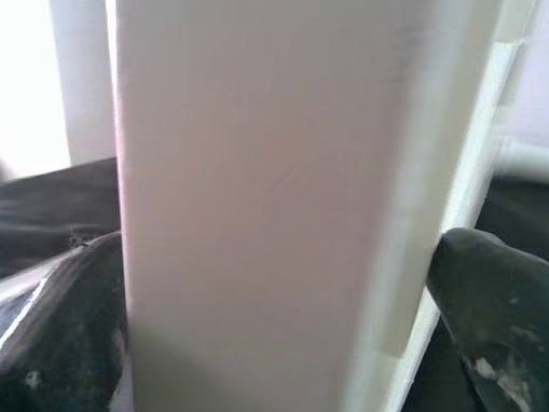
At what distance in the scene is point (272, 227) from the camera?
0.064 meters

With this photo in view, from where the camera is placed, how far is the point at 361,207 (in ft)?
0.202

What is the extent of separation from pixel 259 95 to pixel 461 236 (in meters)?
0.050

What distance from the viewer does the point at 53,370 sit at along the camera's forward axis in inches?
2.28

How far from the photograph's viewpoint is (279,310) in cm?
6.8

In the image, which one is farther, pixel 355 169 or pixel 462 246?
pixel 462 246

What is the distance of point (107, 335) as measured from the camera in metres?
0.070

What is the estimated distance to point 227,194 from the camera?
64mm

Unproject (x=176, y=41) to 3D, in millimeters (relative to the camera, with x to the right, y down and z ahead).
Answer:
(-14, -23, 61)

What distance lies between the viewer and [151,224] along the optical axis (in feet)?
0.226

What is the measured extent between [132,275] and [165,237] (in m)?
0.010

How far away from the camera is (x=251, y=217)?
0.064m

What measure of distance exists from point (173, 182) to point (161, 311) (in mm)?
23

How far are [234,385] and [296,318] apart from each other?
0.69 inches

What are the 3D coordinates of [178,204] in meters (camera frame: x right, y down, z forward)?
(-0.015, 0.000, 0.067)

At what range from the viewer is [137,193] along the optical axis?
6.8 cm

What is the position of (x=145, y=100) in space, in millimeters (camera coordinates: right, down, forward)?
(-19, -16, 64)
